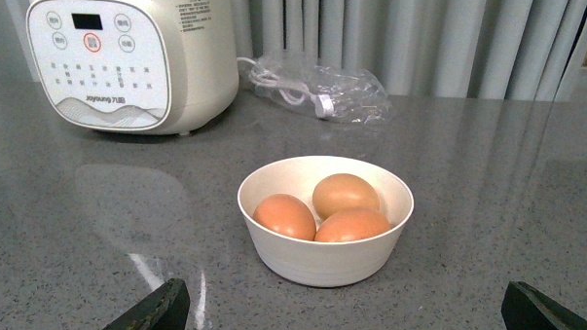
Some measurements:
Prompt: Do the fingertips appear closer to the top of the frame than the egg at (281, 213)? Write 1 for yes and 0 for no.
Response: 0.

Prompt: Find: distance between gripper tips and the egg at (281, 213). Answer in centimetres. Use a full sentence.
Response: The egg at (281, 213) is located 16 centimetres from the end effector's fingertips.

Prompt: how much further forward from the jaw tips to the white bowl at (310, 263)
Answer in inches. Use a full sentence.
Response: The gripper's remaining advance to be level with the white bowl at (310, 263) is 4 inches.

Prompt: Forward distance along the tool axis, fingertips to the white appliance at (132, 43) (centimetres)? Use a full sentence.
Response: In the pointing direction, the distance still to close between the jaws and the white appliance at (132, 43) is 34 centimetres.

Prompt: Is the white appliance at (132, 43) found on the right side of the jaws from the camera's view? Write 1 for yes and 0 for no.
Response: 0

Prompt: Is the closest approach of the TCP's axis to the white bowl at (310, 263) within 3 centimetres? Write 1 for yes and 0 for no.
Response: 0

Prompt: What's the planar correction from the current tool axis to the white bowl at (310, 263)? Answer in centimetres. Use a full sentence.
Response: In gripper coordinates, pointing the fingers straight at the white bowl at (310, 263) calls for a shift of 1 centimetre to the left and 8 centimetres down.

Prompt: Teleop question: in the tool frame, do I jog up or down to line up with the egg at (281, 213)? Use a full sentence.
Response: In the gripper's own frame, the vertical direction toward the egg at (281, 213) is down.

